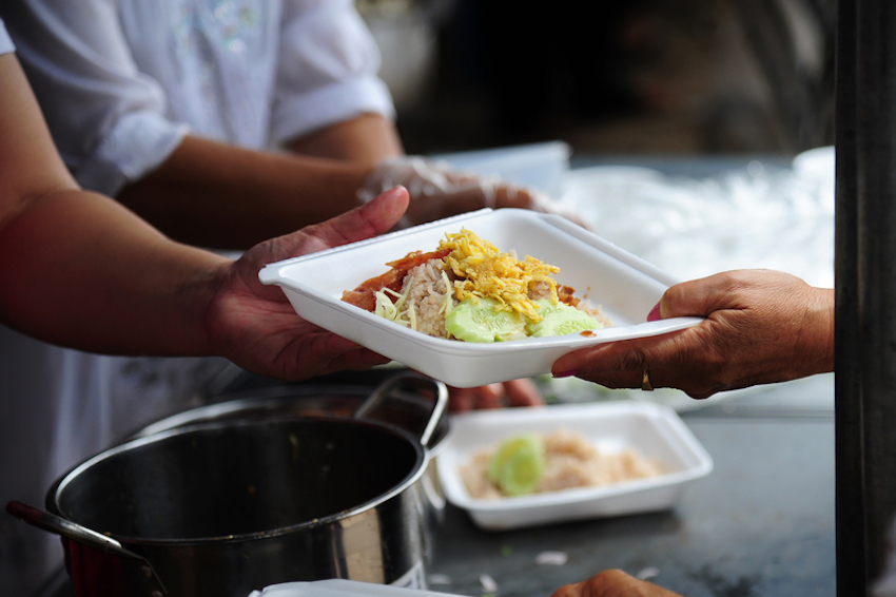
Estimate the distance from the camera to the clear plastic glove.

The clear plastic glove is at a depth of 80 centimeters.

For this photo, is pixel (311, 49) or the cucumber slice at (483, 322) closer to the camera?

Comparing pixel (311, 49) and the cucumber slice at (483, 322), the smaller distance from the camera belongs to the cucumber slice at (483, 322).

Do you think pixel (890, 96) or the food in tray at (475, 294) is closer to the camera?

From the camera's viewpoint, the closer of pixel (890, 96) and the food in tray at (475, 294) is pixel (890, 96).

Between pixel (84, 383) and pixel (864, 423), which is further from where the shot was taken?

Of the two, pixel (864, 423) and pixel (84, 383), the farther is pixel (84, 383).

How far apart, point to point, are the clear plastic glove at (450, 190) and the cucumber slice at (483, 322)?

The straight-line distance between the clear plastic glove at (450, 190) and the cucumber slice at (483, 322) is 29 centimeters.

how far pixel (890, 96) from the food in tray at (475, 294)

The 3D distance between pixel (890, 96) and the food in tray at (475, 294) comes to 19 centimeters.

